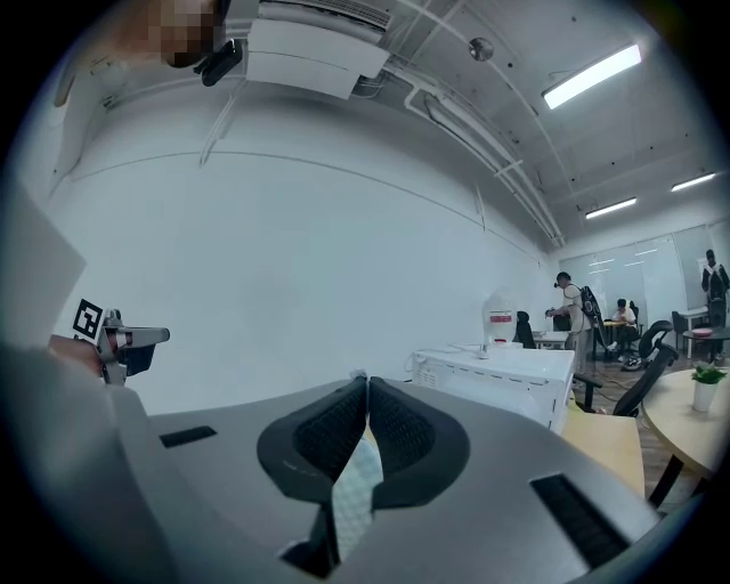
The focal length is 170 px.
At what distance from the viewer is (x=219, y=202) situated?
699mm

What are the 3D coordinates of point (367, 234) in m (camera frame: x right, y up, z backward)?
(-0.003, 0.365, -1.048)

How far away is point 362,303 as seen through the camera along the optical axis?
3.181 ft

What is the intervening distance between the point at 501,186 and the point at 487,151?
5.117 feet

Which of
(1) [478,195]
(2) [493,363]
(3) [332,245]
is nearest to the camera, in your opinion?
(2) [493,363]

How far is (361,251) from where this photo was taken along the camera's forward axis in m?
1.01

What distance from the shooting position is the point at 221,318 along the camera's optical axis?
2.174 feet

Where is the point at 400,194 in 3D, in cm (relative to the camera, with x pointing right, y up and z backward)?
(25.3, 76.3, -122.2)

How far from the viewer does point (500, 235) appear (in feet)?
6.17

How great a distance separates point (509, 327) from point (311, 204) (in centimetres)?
181.0

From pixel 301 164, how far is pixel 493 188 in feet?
9.09

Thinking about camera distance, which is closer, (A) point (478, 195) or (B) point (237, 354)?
(B) point (237, 354)

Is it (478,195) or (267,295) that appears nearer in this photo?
(267,295)

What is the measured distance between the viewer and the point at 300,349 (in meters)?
0.80

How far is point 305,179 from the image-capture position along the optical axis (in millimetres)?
921

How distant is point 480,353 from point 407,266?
0.81m

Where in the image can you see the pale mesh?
[354,493]

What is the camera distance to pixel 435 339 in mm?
1166
